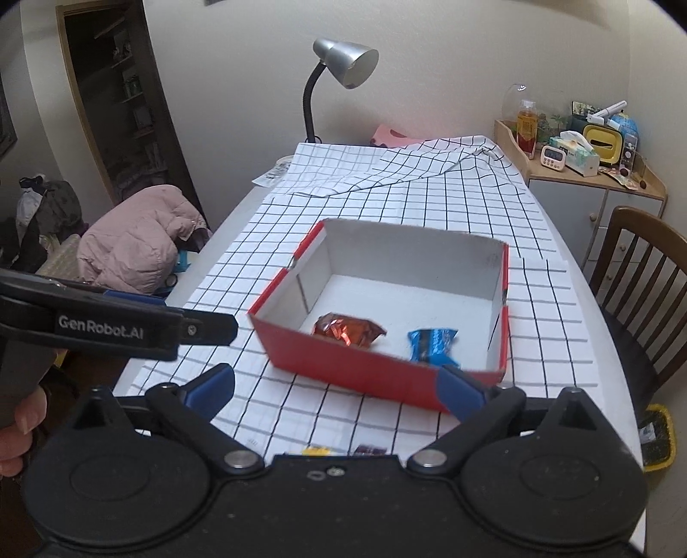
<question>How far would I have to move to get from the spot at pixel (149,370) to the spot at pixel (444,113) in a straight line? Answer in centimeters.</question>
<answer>113.8 centimeters</answer>
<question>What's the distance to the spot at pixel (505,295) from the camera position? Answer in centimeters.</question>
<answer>33.6 centimeters</answer>
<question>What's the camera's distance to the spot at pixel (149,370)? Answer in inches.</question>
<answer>17.7 inches</answer>
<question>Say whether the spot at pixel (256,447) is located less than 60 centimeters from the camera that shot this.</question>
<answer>yes</answer>
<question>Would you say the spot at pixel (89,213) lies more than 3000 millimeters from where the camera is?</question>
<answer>no</answer>
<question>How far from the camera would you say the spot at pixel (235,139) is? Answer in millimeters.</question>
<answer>1139 millimeters</answer>
